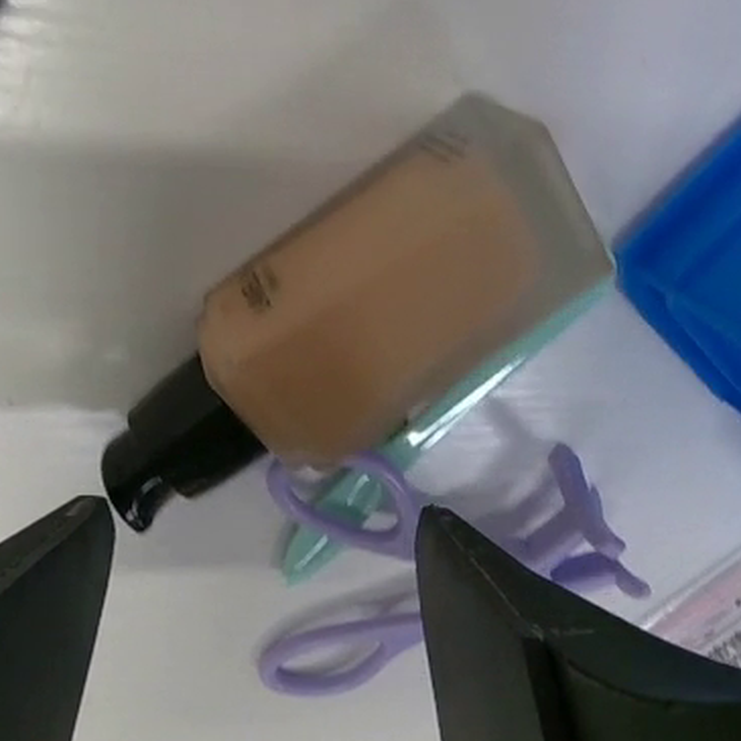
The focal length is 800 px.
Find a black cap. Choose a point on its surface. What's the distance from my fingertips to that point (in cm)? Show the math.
Where the fingertips would meet: pixel (257, 519), depth ~ 14.9 cm
Black cap: pixel (183, 443), depth ~ 14.7 cm
Forward = object depth - fingertip depth = 14.7 - 14.9 = -0.2 cm
Right of the fingertips ~ -1.4 cm
Down from the fingertips ~ -1.4 cm
Distance = sqrt(forward**2 + right**2 + down**2) = sqrt((-0.2)**2 + (-1.4)**2 + (-1.4)**2) = 2.0 cm
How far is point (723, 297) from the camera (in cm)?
14.4
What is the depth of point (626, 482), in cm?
20.6
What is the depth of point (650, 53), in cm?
15.1
